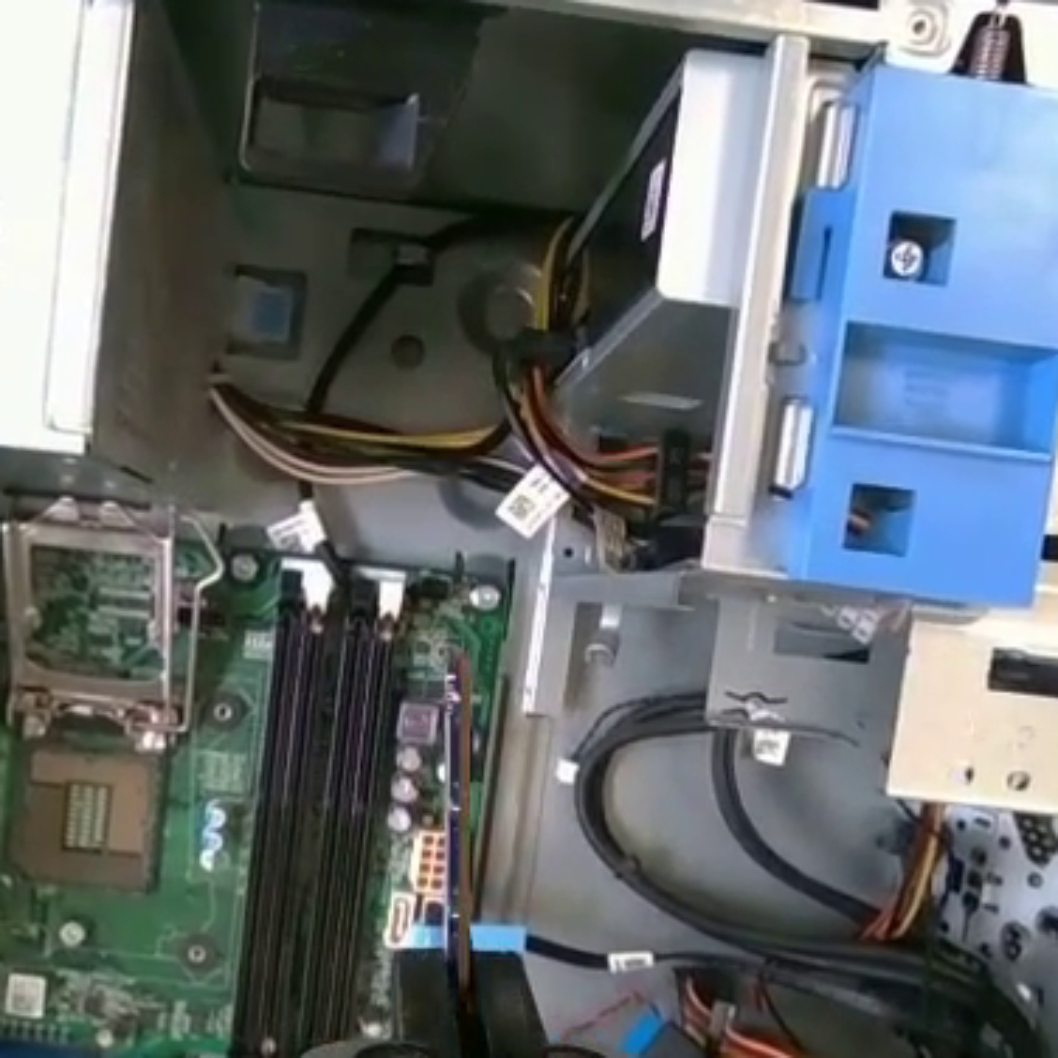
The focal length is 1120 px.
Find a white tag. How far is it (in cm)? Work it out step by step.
Position in the image: (533, 502)
Endpoints: (509, 526), (557, 478)
Span in pixels = sqrt((557 - 509)^2 + (526 - 478)^2) = 68 px
Real span ≈ 1.9 cm
Depth = focal length * real span / span in pixels = 1120 * 1.9 / 68 = 31.3 cm
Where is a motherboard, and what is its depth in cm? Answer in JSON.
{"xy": [108, 780], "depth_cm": 33.5}
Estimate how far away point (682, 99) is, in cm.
18.4
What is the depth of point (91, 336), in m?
0.186
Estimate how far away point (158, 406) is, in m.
0.244
